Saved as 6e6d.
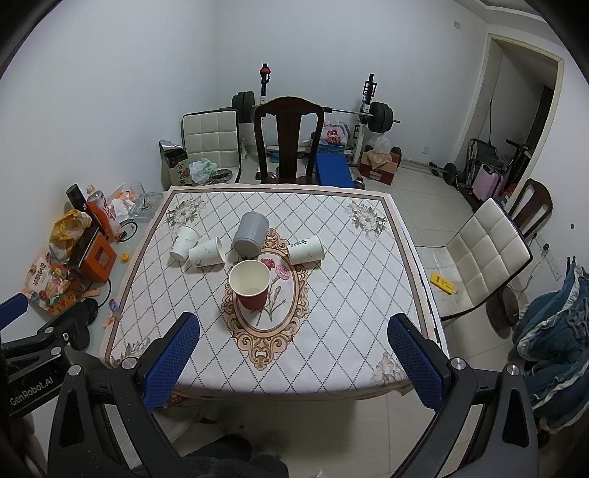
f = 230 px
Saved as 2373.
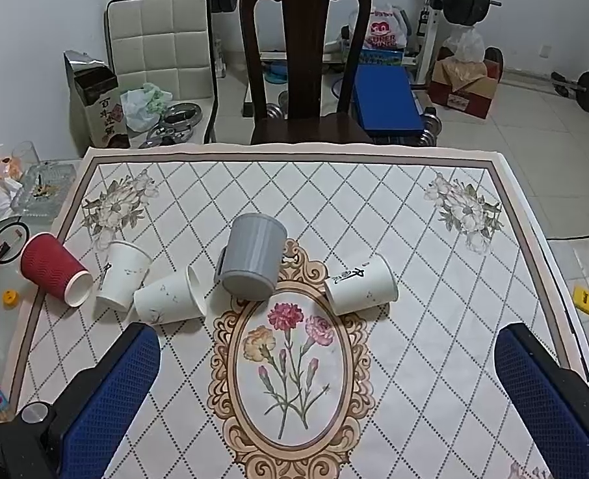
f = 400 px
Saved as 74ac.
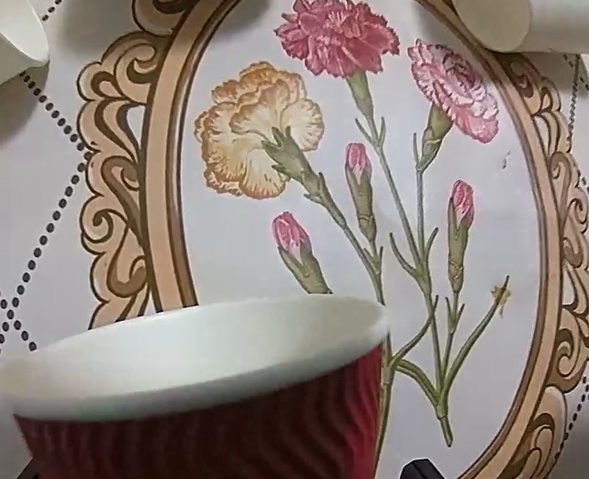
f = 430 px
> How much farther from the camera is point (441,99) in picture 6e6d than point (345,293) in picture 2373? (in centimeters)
121.7
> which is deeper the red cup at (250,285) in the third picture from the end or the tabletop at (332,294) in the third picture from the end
tabletop
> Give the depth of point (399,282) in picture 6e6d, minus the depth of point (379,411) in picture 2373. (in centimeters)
11.8
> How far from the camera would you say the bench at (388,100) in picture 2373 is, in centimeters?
170.8
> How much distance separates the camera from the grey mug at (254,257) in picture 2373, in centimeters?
52.3
